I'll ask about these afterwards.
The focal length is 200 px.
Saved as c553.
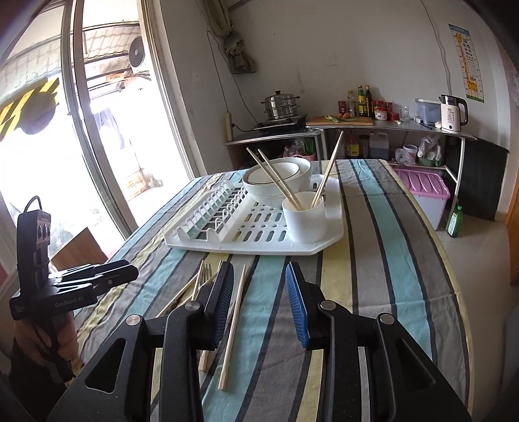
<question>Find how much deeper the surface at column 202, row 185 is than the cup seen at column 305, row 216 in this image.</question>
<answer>The depth gap between the cup seen at column 305, row 216 and the farther surface at column 202, row 185 is 423 mm.</answer>
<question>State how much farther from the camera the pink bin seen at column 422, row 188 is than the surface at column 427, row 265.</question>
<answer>The depth gap between the surface at column 427, row 265 and the farther pink bin seen at column 422, row 188 is 770 mm.</answer>
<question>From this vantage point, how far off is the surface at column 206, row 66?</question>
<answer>The camera's distance to the surface at column 206, row 66 comes out to 1169 mm.</answer>
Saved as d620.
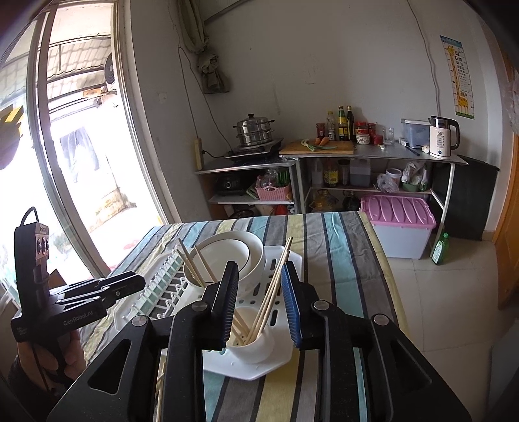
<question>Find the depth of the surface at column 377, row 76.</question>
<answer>From where the picture was taken, the surface at column 377, row 76 is about 959 mm away.</answer>
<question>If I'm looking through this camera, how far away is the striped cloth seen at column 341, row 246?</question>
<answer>Along the camera's viewing axis, the striped cloth seen at column 341, row 246 is 422 mm out.</answer>
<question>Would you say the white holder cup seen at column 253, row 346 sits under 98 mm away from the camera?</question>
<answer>No.</answer>
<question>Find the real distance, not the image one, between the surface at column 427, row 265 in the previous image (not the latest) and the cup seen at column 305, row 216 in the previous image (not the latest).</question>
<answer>The segment joining the surface at column 427, row 265 in the previous image (not the latest) and the cup seen at column 305, row 216 in the previous image (not the latest) has a length of 213 mm.</answer>
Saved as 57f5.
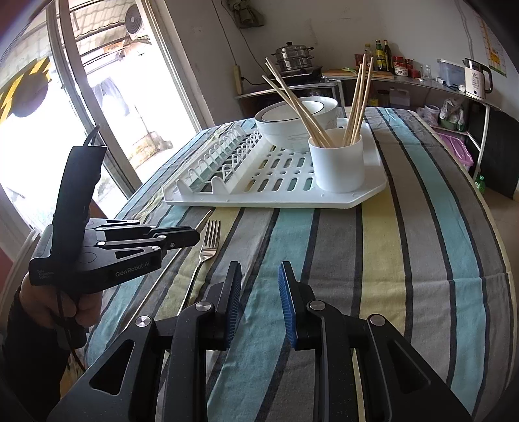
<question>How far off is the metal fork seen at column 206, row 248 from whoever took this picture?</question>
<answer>The metal fork seen at column 206, row 248 is at a depth of 241 mm.</answer>
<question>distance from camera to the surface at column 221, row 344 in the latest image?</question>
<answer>The camera is separated from the surface at column 221, row 344 in the latest image by 68 mm.</answer>
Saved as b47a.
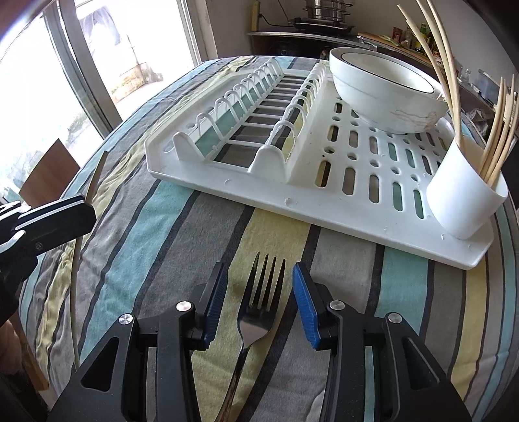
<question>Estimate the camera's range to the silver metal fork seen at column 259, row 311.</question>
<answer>The distance from the camera to the silver metal fork seen at column 259, row 311 is 114 mm.</answer>
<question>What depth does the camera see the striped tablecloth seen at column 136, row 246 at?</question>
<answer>The striped tablecloth seen at column 136, row 246 appears at a camera distance of 147 mm.</answer>
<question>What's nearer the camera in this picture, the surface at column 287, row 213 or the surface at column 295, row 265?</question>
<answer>In the depth comparison of the surface at column 287, row 213 and the surface at column 295, row 265, the closer one is the surface at column 295, row 265.</answer>
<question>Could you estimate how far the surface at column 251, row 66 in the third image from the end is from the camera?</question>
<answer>From the lens, the surface at column 251, row 66 in the third image from the end is about 1268 mm away.</answer>
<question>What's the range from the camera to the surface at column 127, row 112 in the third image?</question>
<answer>In camera coordinates, the surface at column 127, row 112 in the third image has a depth of 1717 mm.</answer>
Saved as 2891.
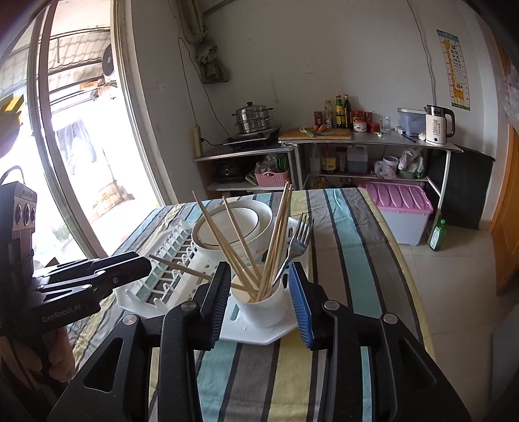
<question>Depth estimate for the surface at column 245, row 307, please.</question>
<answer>From the lens, the surface at column 245, row 307 is about 224 mm away.</answer>
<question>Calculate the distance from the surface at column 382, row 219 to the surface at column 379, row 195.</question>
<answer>The 3D distance between the surface at column 382, row 219 and the surface at column 379, row 195 comes to 946 mm.</answer>
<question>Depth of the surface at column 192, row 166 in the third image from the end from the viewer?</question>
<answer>From the look of it, the surface at column 192, row 166 in the third image from the end is 432 mm from the camera.</answer>
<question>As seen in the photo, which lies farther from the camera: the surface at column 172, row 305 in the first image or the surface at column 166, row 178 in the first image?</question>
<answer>Of the surface at column 172, row 305 in the first image and the surface at column 166, row 178 in the first image, the more distant from the viewpoint is the surface at column 166, row 178 in the first image.</answer>
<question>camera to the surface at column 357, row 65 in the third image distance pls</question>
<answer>The photo places the surface at column 357, row 65 in the third image at a depth of 1002 mm.</answer>
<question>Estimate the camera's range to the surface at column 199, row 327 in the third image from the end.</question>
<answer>The surface at column 199, row 327 in the third image from the end is at a depth of 69 mm.</answer>
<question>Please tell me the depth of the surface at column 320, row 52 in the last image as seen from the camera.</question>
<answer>Measured from the camera, the surface at column 320, row 52 in the last image is 1054 mm away.</answer>
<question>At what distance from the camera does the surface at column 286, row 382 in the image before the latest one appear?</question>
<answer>Relative to the camera, the surface at column 286, row 382 in the image before the latest one sits at a depth of 89 mm.</answer>
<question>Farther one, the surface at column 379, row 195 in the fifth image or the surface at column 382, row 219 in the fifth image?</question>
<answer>Comparing the surface at column 379, row 195 in the fifth image with the surface at column 382, row 219 in the fifth image, the object at greater depth is the surface at column 379, row 195 in the fifth image.</answer>
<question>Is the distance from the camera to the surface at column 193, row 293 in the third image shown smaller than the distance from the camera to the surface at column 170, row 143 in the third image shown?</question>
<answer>Yes.</answer>
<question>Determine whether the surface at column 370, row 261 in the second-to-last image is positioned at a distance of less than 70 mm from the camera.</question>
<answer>No.</answer>
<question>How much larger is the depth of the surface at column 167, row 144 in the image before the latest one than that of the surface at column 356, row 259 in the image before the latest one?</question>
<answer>Along the depth axis, the surface at column 167, row 144 in the image before the latest one lies beyond the surface at column 356, row 259 in the image before the latest one by 70 mm.</answer>
